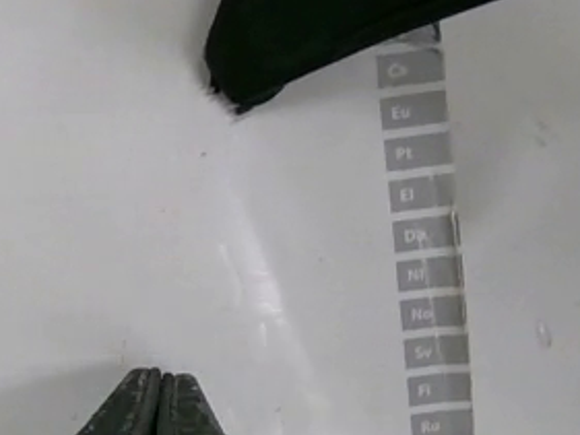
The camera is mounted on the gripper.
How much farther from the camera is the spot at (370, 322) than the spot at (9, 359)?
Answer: 3cm.
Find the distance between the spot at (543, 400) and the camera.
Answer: 19cm.
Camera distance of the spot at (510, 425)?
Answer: 19cm.
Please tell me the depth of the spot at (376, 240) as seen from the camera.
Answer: 19cm.
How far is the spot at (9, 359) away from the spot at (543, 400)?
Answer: 12cm.
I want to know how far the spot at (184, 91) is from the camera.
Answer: 18cm.
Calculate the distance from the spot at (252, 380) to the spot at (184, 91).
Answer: 6cm.
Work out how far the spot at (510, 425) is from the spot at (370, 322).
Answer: 4cm.
